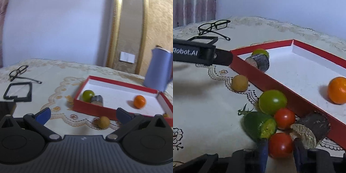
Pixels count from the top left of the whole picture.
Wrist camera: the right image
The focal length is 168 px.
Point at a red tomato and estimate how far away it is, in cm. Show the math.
Pixel: (284, 118)
Edges: (281, 108), (289, 127)
Apparent span = √((289 − 281)² + (127 − 108)²) = 21 px
True span ≈ 2.4 cm
Distance = focal length × true span ÷ apparent span = 168 × 2.4 ÷ 21 = 19.2 cm
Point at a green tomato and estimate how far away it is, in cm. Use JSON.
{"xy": [272, 101], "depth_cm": 20.0}
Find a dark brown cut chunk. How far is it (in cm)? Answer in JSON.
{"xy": [310, 130], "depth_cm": 16.1}
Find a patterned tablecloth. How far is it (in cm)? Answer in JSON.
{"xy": [188, 96], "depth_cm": 22.2}
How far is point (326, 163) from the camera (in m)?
0.08
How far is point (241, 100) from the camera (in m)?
0.23
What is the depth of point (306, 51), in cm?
38.7
